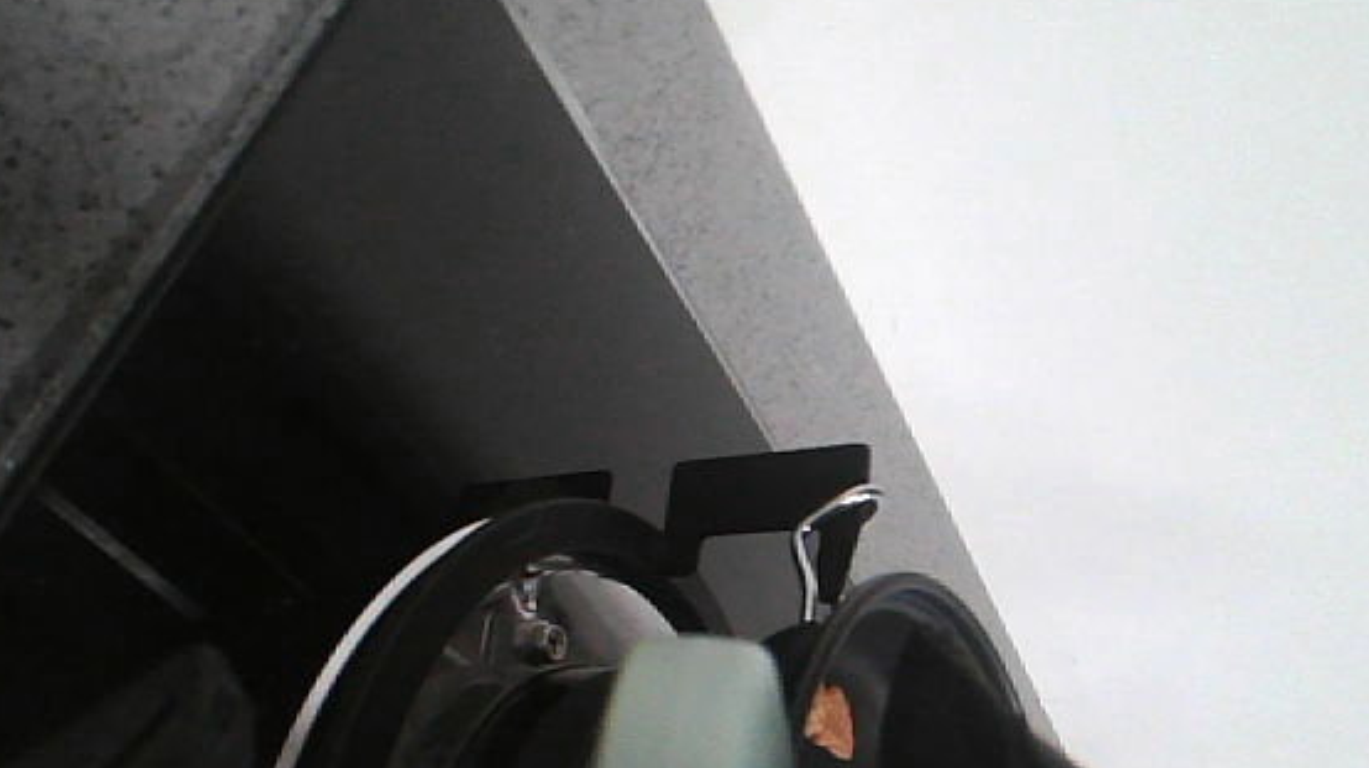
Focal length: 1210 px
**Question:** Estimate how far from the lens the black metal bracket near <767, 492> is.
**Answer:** 28.2 centimeters.

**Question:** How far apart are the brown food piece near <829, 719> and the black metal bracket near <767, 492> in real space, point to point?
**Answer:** 6.4 centimeters.

